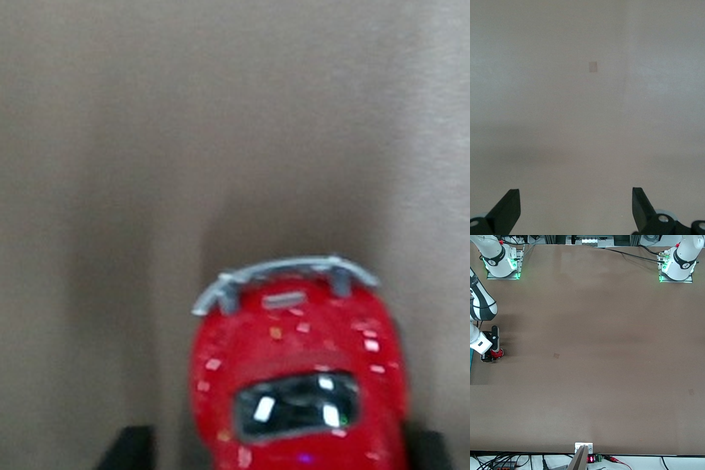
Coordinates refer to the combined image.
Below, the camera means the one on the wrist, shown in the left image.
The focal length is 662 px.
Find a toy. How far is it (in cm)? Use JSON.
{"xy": [300, 426], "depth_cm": 12.4}
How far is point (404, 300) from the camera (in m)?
0.155
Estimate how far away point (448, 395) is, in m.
0.158
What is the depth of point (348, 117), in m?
0.150
